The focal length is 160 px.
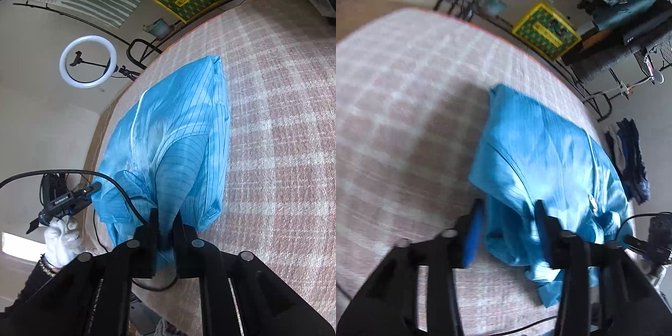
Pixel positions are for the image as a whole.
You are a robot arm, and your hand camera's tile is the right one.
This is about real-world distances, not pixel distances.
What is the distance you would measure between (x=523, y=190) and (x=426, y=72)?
0.688ft

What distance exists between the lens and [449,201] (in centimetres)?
15.0

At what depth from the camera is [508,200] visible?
0.122m

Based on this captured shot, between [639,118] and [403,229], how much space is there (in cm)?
177.8

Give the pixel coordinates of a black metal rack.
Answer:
(662, 52)

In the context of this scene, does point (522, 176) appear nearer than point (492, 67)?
Yes

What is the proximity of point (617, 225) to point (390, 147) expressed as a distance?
1.082 feet

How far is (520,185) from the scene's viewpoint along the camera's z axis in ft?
0.446

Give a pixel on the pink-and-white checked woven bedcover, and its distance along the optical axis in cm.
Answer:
(390, 116), 14.1 cm

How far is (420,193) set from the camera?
5.34 inches

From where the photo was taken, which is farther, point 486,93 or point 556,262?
point 486,93

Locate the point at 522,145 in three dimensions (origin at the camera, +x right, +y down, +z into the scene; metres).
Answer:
(0.018, -0.023, 0.163)

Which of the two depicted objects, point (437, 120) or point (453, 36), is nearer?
point (437, 120)

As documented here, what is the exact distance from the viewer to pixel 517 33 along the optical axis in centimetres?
66.5

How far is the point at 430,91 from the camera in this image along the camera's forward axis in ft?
0.580

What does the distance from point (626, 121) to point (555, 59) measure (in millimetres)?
605

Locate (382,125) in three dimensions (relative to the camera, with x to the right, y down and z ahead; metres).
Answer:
(-0.134, -0.046, 0.133)

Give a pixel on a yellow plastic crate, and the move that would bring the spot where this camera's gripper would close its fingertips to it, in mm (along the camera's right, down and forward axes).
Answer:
[547, 32], offset (237, -799, 507)

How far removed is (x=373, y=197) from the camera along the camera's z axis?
4.37 inches

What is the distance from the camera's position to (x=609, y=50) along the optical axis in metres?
0.570
